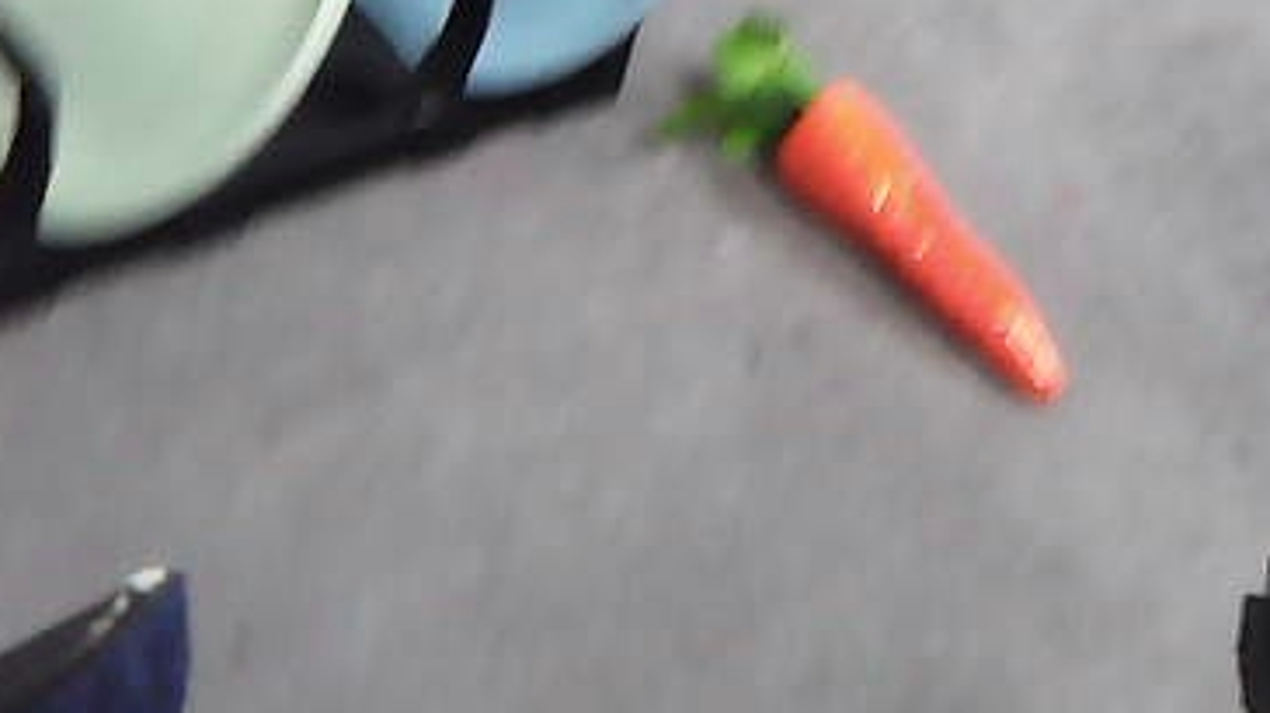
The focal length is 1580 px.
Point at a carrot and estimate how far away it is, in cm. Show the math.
Position in the image: (826, 137)
Edges: (715, 74), (1034, 304)
Apparent size = √((1034 - 715)² + (304 - 74)²) = 393 px
Real size ≈ 14.5 cm
Depth = focal length × real size / apparent size = 1580 × 14.5 / 393 = 58.3 cm
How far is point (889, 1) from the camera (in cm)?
69.1
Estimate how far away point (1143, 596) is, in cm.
49.6
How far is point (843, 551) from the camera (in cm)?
47.7
